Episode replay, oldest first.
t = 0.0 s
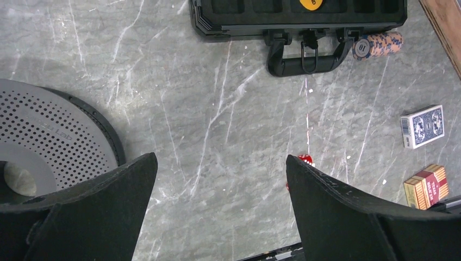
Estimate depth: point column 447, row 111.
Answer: 49.3cm
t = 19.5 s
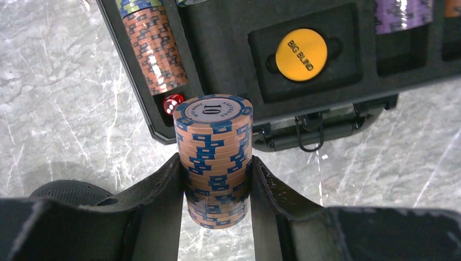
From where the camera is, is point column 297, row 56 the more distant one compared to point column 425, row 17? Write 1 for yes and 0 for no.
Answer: 1
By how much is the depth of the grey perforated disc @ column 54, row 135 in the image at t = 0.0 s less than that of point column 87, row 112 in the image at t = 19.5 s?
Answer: 8.6cm
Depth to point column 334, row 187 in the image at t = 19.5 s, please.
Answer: 31.6cm
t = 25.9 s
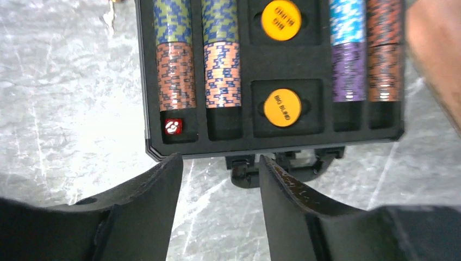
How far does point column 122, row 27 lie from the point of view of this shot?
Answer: 29.1cm
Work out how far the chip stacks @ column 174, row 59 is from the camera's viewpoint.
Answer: 23.9cm
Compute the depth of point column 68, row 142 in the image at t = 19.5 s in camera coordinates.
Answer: 32.3cm
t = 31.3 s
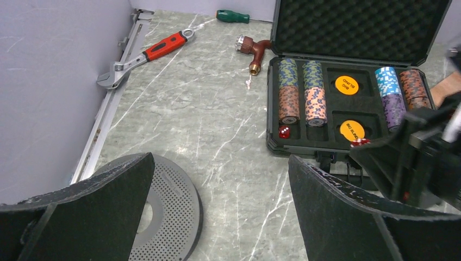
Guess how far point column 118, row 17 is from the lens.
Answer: 58.6cm
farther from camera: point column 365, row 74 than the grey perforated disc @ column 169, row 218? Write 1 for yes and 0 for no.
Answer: 1
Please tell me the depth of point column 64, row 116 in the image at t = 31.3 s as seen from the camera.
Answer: 44.3cm
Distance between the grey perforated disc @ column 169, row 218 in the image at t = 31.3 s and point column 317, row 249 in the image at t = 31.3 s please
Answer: 29.9cm
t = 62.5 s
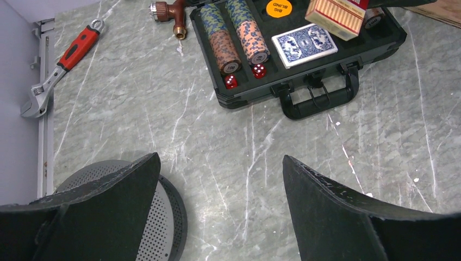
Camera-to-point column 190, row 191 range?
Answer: 38.9cm
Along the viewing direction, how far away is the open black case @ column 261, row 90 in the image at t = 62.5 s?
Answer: 38.8cm
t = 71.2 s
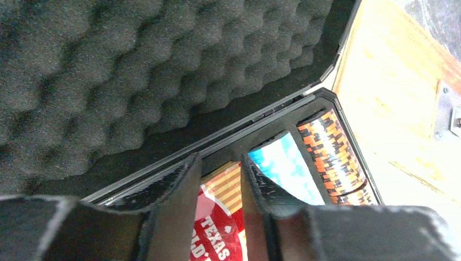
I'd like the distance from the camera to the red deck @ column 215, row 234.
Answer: 14.0cm
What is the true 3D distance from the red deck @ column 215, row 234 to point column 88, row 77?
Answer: 10.9cm
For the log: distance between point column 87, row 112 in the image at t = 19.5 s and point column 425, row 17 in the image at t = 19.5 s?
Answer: 35.9cm
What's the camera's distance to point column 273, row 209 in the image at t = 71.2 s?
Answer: 6.9cm
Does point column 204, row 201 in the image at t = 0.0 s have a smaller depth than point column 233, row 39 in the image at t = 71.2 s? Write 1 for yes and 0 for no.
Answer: 0
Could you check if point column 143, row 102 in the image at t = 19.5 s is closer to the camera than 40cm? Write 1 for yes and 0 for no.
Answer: 1
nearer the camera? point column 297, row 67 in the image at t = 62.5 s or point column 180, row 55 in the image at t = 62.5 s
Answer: point column 297, row 67 in the image at t = 62.5 s
